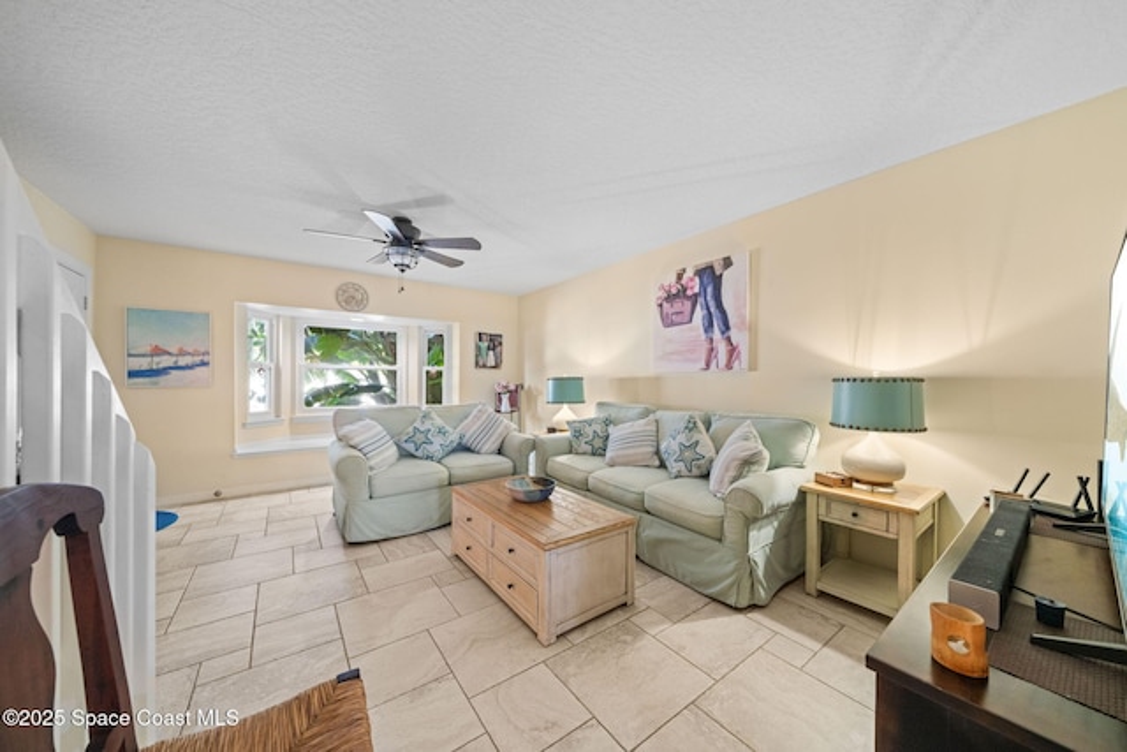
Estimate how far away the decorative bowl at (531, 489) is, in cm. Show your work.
Edge pixels: (505, 485), (556, 485)
Physical size ≈ 29.5 cm
Apparent size = 556 - 505 = 51 px
Focal length ≈ 390 px
Distance from the camera = focal length × physical size / apparent size = 390 × 29.5 / 51 = 225.6 cm
